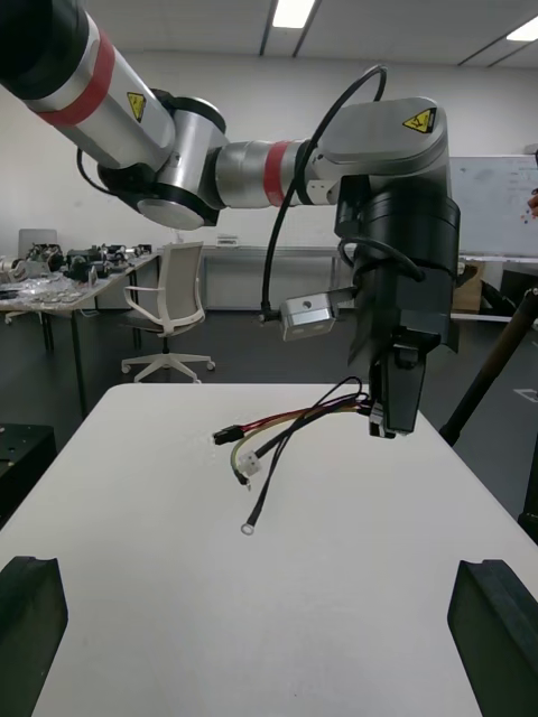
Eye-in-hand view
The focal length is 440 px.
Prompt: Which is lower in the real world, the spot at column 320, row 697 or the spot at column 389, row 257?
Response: the spot at column 320, row 697

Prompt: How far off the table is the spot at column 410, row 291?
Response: around 363 mm

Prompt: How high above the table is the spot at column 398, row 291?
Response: around 363 mm

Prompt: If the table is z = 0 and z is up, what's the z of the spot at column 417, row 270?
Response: around 378 mm

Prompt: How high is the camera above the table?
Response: around 415 mm

